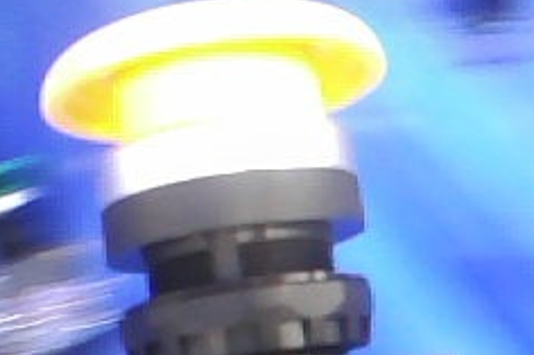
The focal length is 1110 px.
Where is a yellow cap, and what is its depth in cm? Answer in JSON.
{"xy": [200, 62], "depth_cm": 11.4}
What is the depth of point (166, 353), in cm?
11.3
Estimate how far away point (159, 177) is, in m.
0.114
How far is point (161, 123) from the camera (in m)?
0.115
